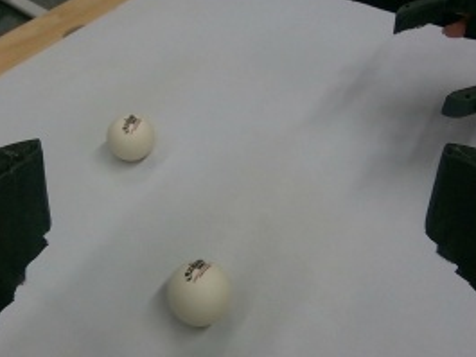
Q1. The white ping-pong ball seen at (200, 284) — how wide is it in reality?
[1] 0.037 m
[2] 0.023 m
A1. 1

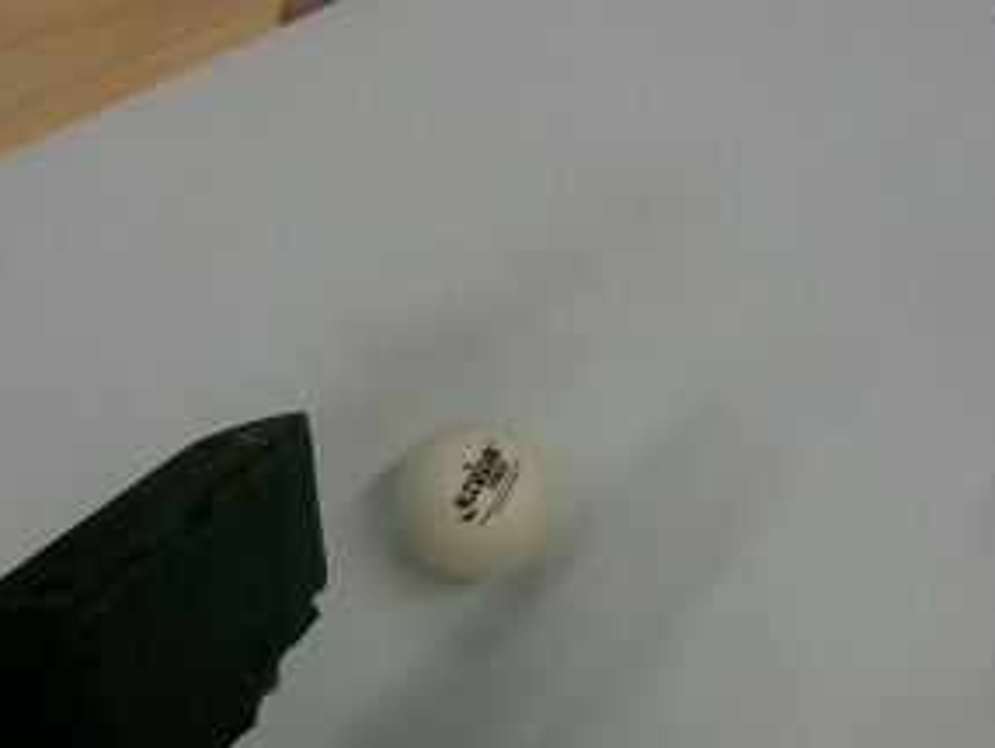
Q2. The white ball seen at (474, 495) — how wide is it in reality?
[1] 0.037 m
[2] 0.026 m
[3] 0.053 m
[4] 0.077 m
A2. 1

